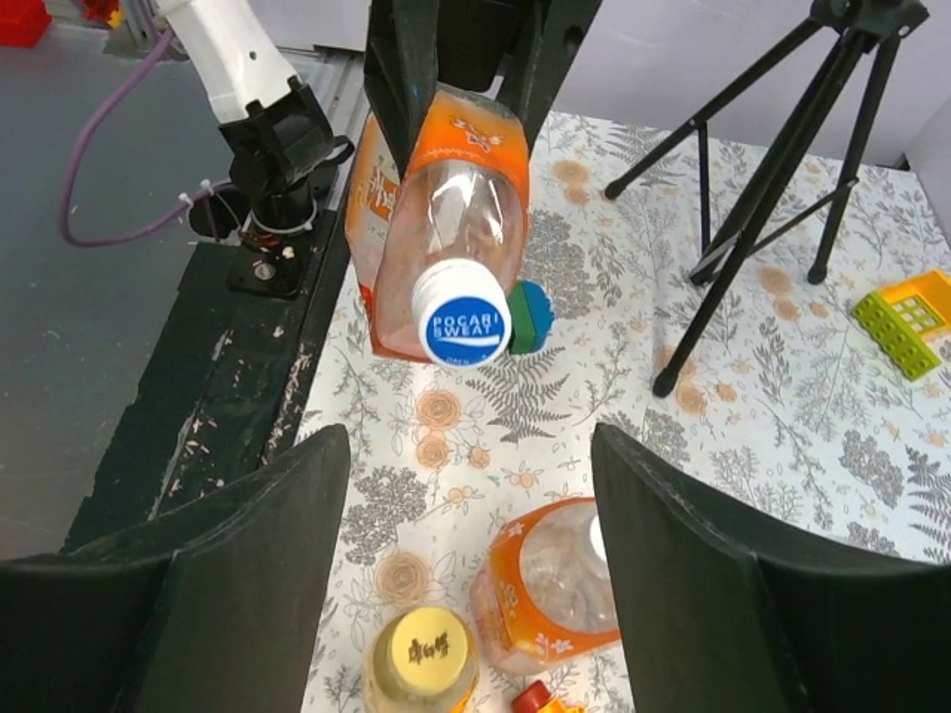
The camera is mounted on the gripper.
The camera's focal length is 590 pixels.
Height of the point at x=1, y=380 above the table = 0.0 centimetres
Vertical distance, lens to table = 46.2 centimetres
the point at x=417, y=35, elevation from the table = 34.3 centimetres
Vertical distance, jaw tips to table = 32.6 centimetres
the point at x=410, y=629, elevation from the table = 21.8 centimetres
